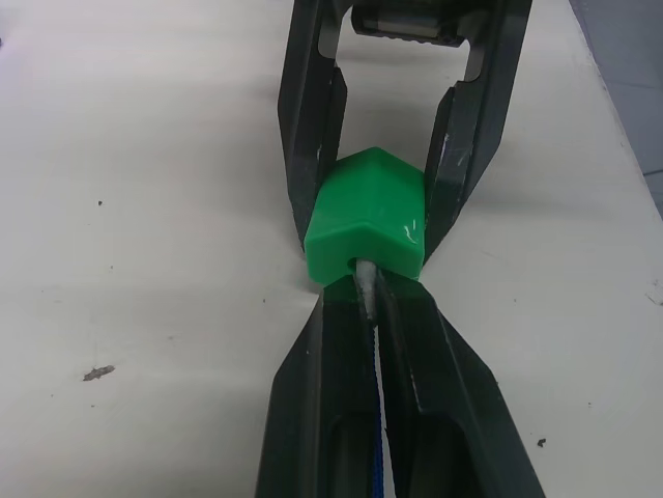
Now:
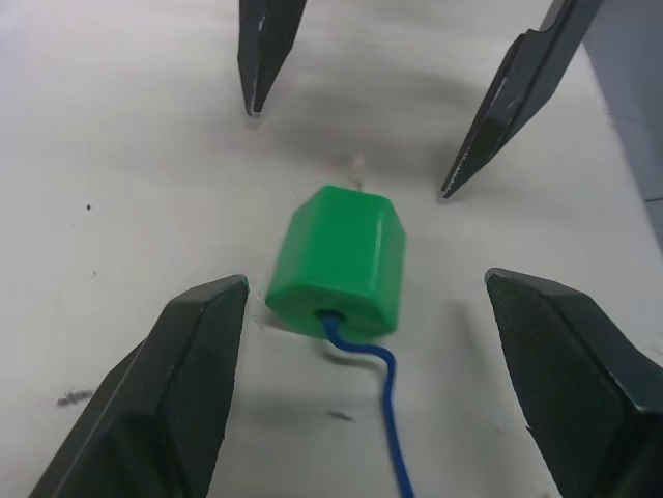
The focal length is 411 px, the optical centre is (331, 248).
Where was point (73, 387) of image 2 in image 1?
[95, 364]
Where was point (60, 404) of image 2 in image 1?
[86, 378]
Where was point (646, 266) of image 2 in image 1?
[606, 217]
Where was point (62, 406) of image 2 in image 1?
[87, 381]
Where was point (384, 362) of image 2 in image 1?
moved
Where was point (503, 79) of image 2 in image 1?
moved
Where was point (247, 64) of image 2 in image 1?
moved
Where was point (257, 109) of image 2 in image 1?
moved
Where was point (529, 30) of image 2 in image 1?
moved
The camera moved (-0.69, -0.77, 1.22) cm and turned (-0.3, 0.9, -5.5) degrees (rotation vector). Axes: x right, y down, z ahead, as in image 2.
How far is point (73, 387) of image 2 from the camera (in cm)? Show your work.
Same point in image 1: (95, 364)
Lens distortion: small
With the camera's turn undone = (95, 364) rotated by (0.3, -0.9, 5.5) degrees = (77, 339)
Disparity in y = 339 - 387 = -48 px
Pixels from centre = 339 - 248 = 91 px
Depth = (focal length * move down - pixels from centre * move ahead) / disparity = (411 * (-0.77) - 91 * 1.22) / (-48) = (-316.47 - 111.02) / (-48) = -427.49 / (-48) = 8.9 cm
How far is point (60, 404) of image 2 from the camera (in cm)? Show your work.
Same point in image 1: (86, 378)
Lens distortion: small
With the camera's turn undone = (86, 378) rotated by (0.3, -0.9, 5.5) degrees = (66, 352)
Disparity in y = 352 - 404 = -52 px
Pixels from centre = 352 - 248 = 104 px
Depth = (focal length * move down - pixels from centre * move ahead) / disparity = (411 * (-0.77) - 104 * 1.22) / (-52) = (-316.47 - 126.88) / (-52) = -443.35 / (-52) = 8.5 cm
